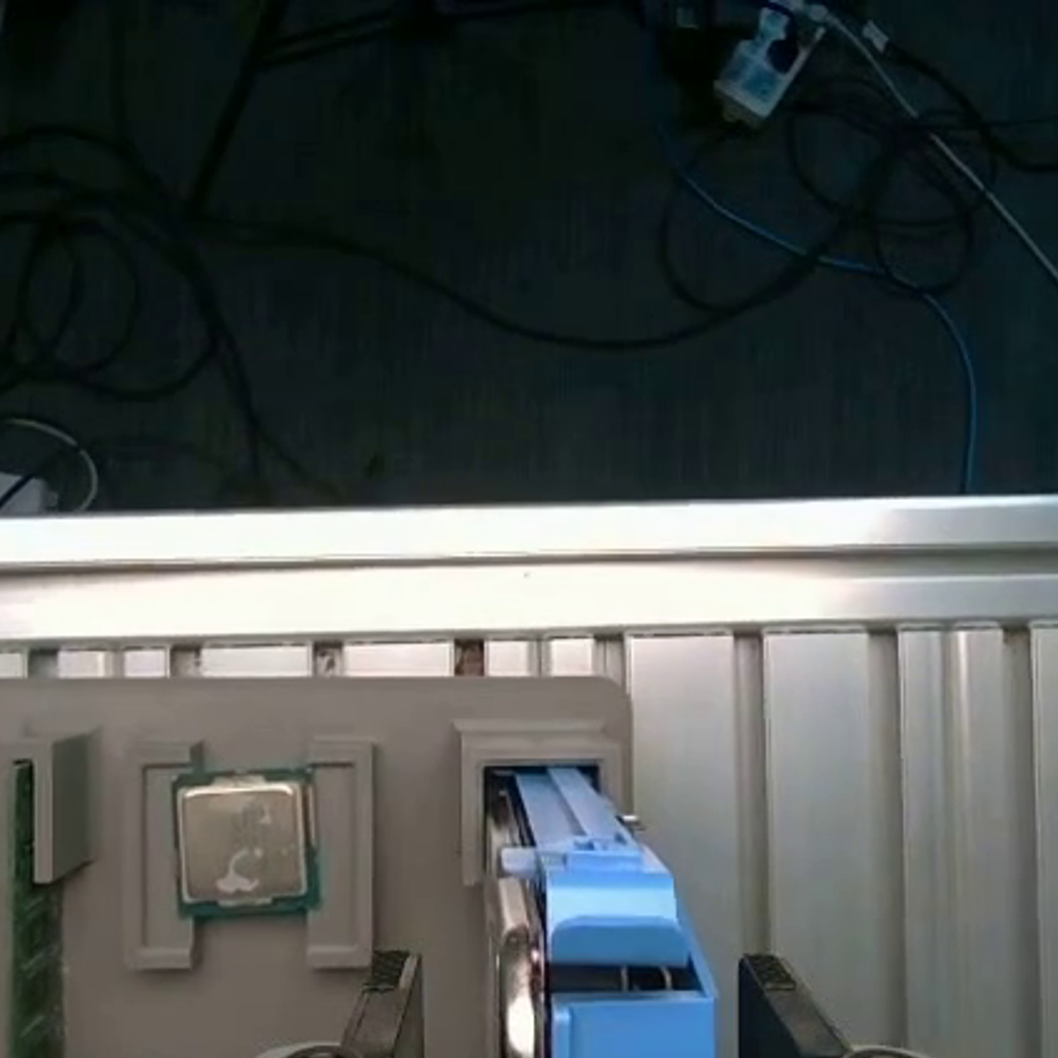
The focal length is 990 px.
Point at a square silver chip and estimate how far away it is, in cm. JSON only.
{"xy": [240, 822], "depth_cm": 25.6}
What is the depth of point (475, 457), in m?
1.093
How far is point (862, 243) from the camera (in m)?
1.119
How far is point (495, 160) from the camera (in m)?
1.101
